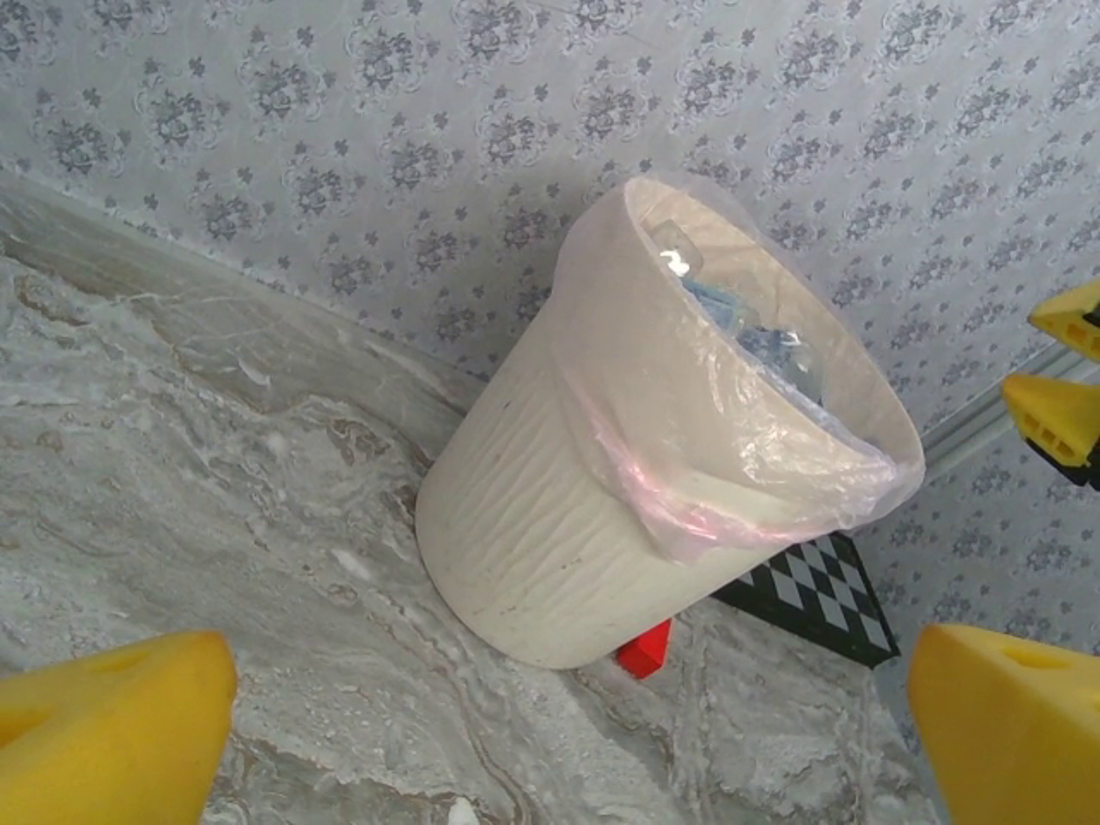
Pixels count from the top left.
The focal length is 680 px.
<question>Which of the checkerboard at 812,588 and the bin at 631,463 is the camera farther from?
A: the checkerboard
B: the bin</question>
<answer>A: the checkerboard</answer>
<question>distance the checkerboard at 812,588 and the bin at 631,463
A: 51.5 cm
B: 28.4 cm</question>
<answer>A: 51.5 cm</answer>
<question>Give your best guess for how wide the bin at 631,463 is.
A: 37.2 cm
B: 107.4 cm
C: 63.3 cm
D: 21.9 cm</question>
<answer>D: 21.9 cm</answer>
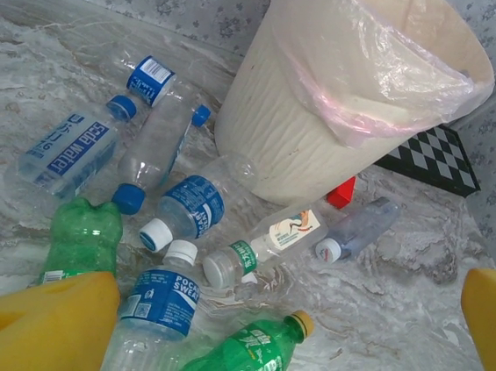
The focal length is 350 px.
<question>Which of the green-edged label at 242,248 and the white cap at 328,250 is the camera farther from?
A: the green-edged label
B: the white cap</question>
<answer>B: the white cap</answer>
<question>distance the green bottle at 87,231 and the white cap at 328,250
A: 9.4 cm
B: 16.5 cm
C: 29.1 cm</question>
<answer>C: 29.1 cm</answer>
<question>Give your best guess for how wide the white cap at 328,250 is.
A: 3.1 cm
B: 9.3 cm
C: 5.4 cm</question>
<answer>A: 3.1 cm</answer>
